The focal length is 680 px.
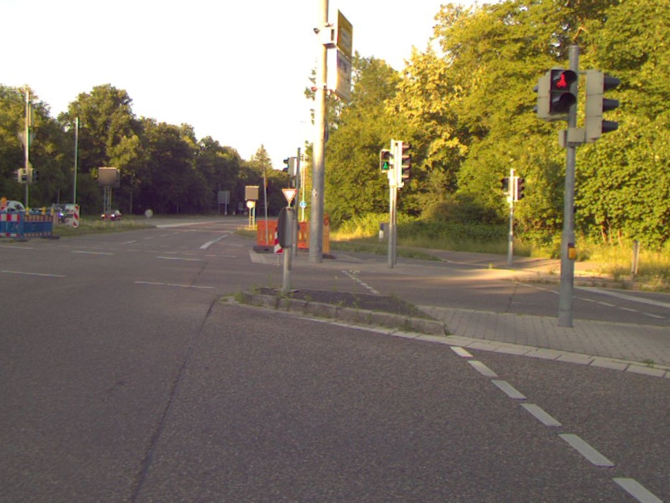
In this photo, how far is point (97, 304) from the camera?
28.0 feet

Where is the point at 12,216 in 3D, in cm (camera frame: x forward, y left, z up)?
(2406, 1206, 124)

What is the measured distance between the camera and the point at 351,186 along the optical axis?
46.8m

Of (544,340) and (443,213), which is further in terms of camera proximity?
(443,213)

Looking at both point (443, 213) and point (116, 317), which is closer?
point (116, 317)

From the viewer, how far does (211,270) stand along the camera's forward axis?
46.6ft

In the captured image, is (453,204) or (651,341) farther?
(453,204)

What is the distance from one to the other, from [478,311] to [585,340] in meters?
2.00

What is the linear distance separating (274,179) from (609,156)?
57.2 ft

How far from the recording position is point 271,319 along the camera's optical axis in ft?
26.8

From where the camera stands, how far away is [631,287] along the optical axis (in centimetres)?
1576

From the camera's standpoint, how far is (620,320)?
961 cm

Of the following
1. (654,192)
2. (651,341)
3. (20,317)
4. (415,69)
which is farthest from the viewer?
(415,69)

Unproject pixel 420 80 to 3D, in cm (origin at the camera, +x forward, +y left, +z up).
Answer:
(5500, -667, 1320)

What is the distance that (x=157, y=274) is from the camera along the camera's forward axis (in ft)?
41.8

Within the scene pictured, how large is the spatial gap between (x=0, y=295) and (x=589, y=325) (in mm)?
7688

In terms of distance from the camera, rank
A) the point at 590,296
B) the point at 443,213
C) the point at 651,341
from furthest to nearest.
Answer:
1. the point at 443,213
2. the point at 590,296
3. the point at 651,341

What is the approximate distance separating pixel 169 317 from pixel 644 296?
31.4 ft

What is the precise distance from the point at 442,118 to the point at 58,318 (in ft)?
158

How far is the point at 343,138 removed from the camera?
48318 millimetres

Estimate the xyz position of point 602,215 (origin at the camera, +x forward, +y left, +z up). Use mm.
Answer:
(30677, -11223, 1533)

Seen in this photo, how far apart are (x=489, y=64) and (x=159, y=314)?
3630 cm

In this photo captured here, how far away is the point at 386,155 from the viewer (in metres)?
19.4
